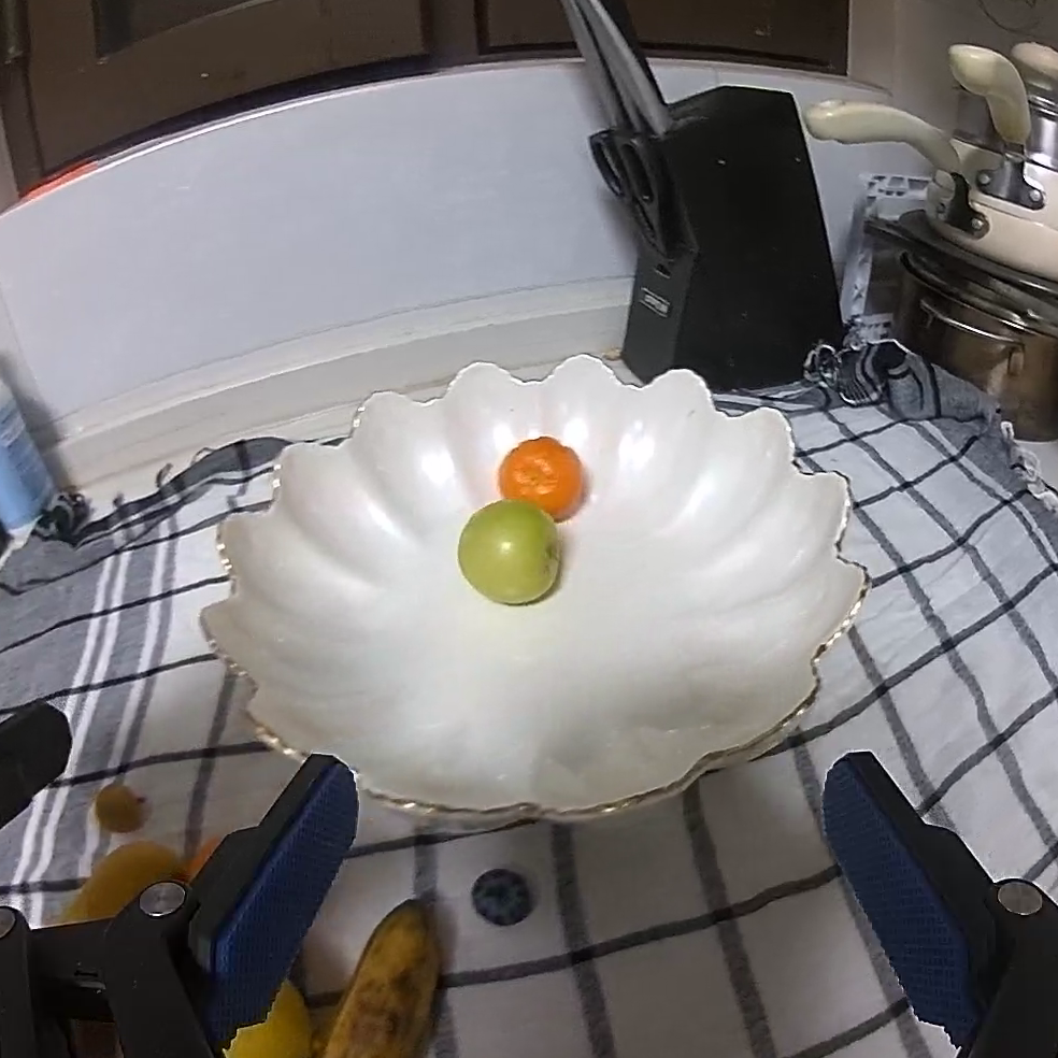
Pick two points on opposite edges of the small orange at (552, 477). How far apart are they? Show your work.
True size ≈ 4.8 cm
Edges: (504, 457), (585, 492)
Apparent size = √((585 - 504)² + (492 - 457)²) = 88 px
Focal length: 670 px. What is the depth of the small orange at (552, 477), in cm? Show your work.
Distance = focal length × true size / apparent size = 670 × 4.8 / 88 = 36.5 cm
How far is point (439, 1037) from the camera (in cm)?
18.5
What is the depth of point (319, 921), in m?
0.215
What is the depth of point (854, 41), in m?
0.455
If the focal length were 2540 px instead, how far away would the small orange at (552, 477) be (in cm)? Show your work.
Distance = focal length × true size / apparent size = 2540 × 4.8 / 88 = 138.5 cm
